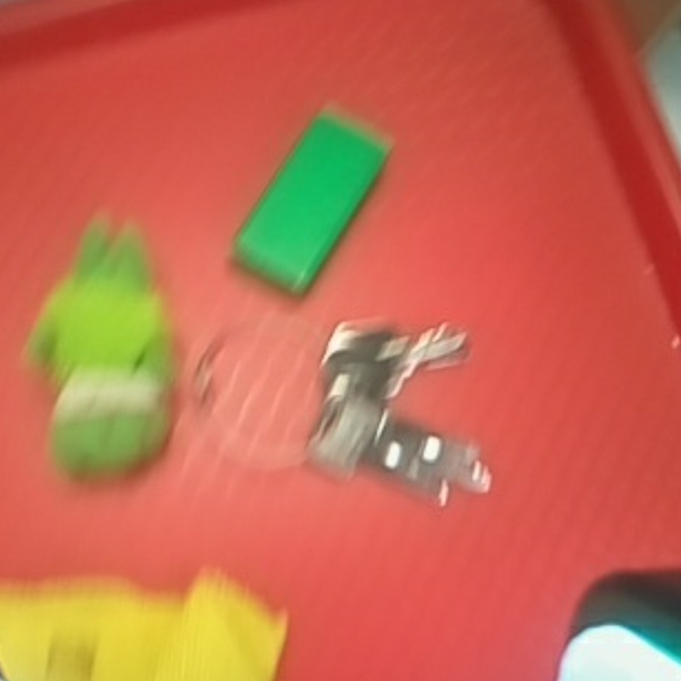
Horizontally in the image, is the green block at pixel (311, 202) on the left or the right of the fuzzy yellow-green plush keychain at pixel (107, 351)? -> Right
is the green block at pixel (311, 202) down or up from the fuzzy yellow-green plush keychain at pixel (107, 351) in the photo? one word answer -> Up
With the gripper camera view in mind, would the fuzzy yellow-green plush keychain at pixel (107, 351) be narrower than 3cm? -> Nope
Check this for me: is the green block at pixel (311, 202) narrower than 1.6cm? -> Nope
